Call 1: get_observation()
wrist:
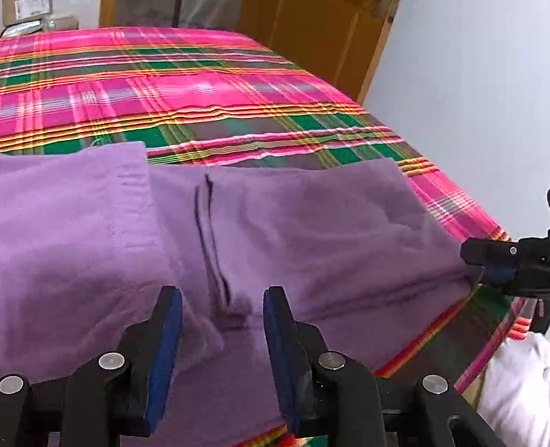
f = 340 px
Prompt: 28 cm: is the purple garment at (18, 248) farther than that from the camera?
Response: no

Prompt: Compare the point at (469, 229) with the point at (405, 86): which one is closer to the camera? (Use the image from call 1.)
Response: the point at (469, 229)

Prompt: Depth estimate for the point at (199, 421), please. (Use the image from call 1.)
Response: 12.8 cm

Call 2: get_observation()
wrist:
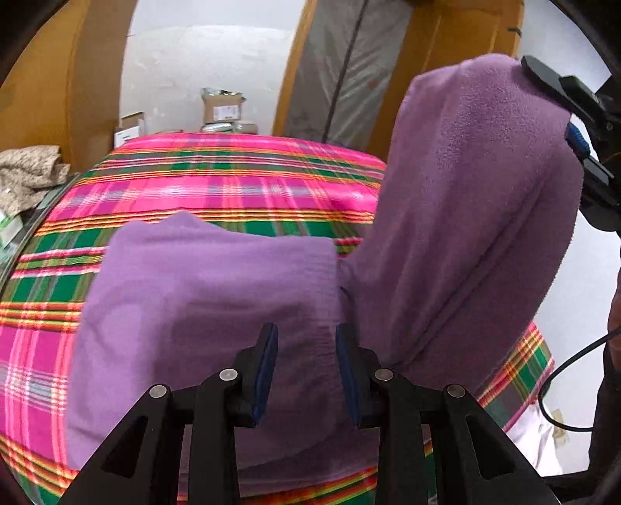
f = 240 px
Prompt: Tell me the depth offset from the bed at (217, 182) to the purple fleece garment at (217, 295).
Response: -17.1 cm

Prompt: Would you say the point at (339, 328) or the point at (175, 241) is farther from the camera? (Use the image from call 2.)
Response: the point at (175, 241)

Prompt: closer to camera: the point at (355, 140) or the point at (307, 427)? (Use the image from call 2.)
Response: the point at (307, 427)

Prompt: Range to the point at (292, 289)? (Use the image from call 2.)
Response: 17.3 cm

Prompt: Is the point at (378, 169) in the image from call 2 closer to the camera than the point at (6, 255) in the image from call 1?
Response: no

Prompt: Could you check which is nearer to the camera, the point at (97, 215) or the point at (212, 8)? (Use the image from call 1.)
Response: the point at (97, 215)

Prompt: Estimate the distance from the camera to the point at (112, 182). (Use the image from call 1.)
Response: 17.9 cm

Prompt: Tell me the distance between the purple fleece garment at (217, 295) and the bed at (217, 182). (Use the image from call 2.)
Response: 23.9 cm

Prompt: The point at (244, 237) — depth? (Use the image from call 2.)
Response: 20.0 cm

